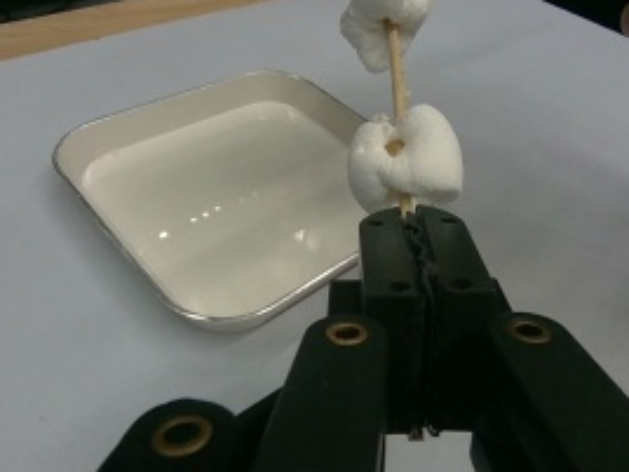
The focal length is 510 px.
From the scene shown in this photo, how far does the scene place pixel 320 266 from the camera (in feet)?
0.765

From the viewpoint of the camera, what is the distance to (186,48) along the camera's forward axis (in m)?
0.367

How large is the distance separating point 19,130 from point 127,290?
0.438 feet

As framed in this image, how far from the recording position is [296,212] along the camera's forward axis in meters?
0.257

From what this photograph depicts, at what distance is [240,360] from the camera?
199 mm

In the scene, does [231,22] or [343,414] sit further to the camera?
[231,22]

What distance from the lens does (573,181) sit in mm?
296

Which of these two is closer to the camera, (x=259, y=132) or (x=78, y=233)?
(x=78, y=233)

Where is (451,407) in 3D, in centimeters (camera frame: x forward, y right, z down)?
(8.0, 2.2, 2.8)

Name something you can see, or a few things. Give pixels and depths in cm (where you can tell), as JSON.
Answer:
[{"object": "tray", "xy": [214, 189], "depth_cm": 26.4}, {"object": "wooden skewer", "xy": [397, 64]}]

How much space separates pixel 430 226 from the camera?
0.323ft

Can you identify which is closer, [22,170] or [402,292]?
[402,292]

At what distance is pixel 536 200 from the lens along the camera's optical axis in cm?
28.0

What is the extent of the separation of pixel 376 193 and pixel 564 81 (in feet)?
1.056

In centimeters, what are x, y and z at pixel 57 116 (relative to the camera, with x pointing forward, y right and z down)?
(30.0, -14.5, -6.8)

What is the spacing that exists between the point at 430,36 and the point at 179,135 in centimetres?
24.0

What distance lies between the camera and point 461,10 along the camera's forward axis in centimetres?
46.3

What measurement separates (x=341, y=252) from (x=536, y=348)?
174mm
